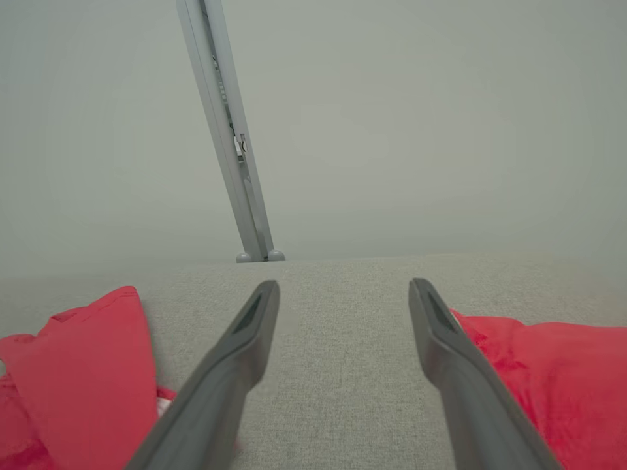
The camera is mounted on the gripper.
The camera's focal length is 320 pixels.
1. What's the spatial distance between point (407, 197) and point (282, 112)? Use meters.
I'd say 0.302 meters.
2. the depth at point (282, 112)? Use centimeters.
Maybe 62.9 centimeters.
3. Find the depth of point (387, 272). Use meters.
Its depth is about 0.404 meters.
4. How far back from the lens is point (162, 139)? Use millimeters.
Approximately 685 millimeters.
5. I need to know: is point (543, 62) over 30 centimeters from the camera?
Yes
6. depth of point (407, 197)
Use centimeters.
66.2 centimeters from the camera.
